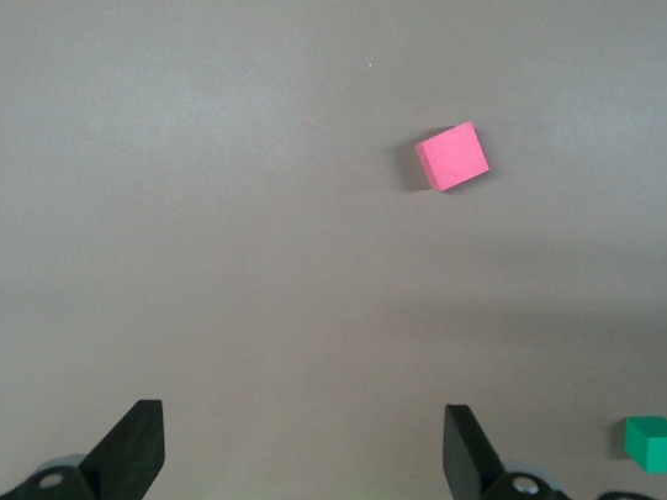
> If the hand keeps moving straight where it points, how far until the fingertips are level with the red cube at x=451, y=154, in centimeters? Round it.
38 cm.
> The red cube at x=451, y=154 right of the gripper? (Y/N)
Y
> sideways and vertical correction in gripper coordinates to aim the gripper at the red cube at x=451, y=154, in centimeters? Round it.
Right by 14 cm and up by 14 cm.
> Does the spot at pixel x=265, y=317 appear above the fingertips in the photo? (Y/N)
Y.
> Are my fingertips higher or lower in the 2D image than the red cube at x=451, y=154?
Lower.
